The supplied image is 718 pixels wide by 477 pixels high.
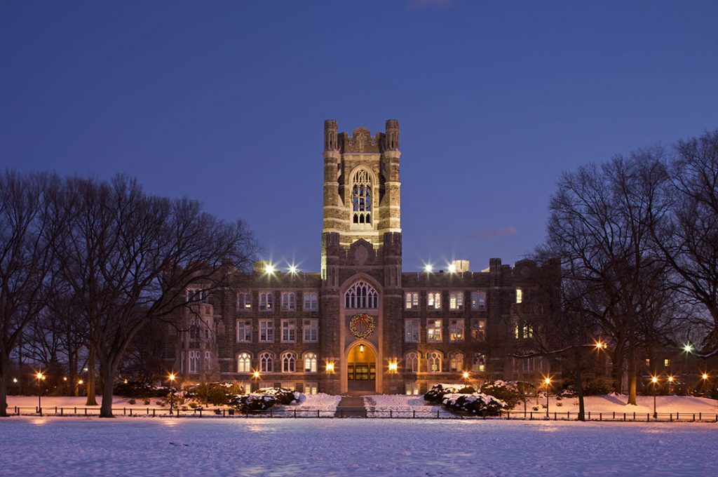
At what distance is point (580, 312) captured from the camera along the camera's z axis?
63.8 metres

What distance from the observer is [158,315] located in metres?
54.3

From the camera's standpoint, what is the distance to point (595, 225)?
64.4 m

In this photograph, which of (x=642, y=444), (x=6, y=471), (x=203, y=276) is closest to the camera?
(x=6, y=471)

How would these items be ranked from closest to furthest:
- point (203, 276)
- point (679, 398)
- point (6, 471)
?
point (6, 471) → point (203, 276) → point (679, 398)

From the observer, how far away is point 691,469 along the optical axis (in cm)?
2898

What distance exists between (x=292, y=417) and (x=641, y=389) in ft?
112

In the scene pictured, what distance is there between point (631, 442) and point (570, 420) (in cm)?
1554

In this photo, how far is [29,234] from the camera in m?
58.5

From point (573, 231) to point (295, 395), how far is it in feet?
74.3

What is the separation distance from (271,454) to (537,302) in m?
44.6

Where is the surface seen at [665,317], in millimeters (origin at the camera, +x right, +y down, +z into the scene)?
(20151, 5182, 63781)

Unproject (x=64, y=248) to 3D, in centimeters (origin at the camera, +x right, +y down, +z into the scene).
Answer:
(-1645, 57, 5416)

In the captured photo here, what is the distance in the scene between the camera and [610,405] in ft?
205

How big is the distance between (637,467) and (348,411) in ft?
108

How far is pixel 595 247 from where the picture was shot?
6388 centimetres

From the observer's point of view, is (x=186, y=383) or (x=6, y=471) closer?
(x=6, y=471)

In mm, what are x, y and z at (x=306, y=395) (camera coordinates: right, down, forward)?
(-4191, 12408, 76875)

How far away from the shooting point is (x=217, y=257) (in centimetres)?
5528

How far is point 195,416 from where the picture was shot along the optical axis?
180ft

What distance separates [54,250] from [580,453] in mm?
32277

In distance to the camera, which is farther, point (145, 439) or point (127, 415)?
point (127, 415)

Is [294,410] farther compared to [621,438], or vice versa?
[294,410]
